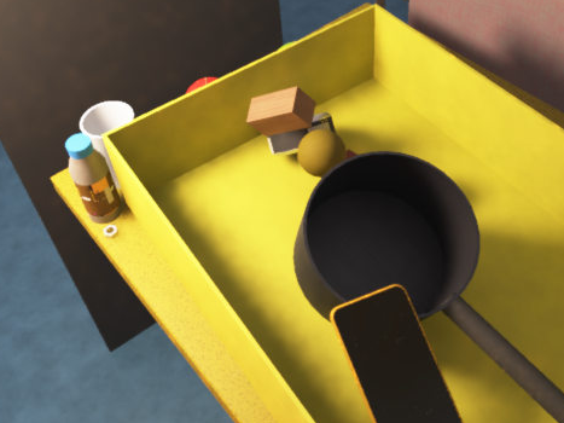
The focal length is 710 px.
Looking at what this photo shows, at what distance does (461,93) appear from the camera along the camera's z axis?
0.868 meters

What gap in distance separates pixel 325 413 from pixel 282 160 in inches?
14.06

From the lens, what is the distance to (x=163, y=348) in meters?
1.709

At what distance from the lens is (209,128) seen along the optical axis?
35.54 inches

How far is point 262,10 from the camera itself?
4.532 feet

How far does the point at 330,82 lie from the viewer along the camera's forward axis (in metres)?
0.979

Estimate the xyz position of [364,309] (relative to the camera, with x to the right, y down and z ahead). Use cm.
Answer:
(7.4, 8.9, 64.4)

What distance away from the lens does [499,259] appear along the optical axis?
2.625ft

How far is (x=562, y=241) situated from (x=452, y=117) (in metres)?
0.204

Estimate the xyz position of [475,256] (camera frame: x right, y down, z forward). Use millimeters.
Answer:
(182, 43, 685)

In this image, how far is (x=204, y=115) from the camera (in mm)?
884

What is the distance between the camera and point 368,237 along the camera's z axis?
777mm

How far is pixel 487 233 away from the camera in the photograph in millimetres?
824

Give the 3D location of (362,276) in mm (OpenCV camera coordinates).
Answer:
(86, 69, 761)
